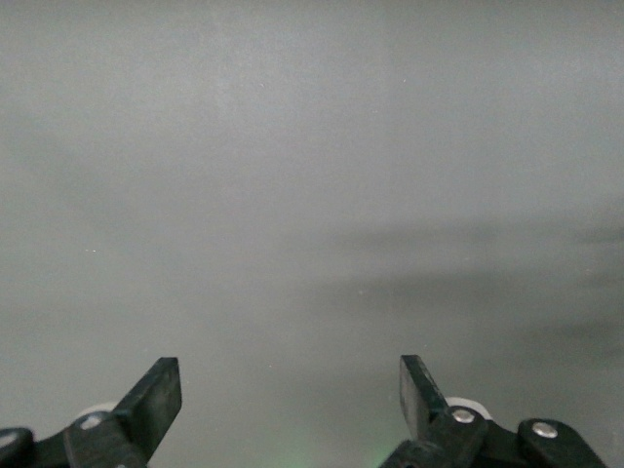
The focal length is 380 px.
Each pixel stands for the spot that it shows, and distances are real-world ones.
Point (535, 375) and point (504, 59) are 45.8 centimetres apart.
Point (556, 211) and point (242, 192) are 43.0 centimetres apart.
Point (358, 63) and point (315, 29) are 6.7 centimetres apart.
From where the picture was taken, point (358, 63) is about 47.4 centimetres away.
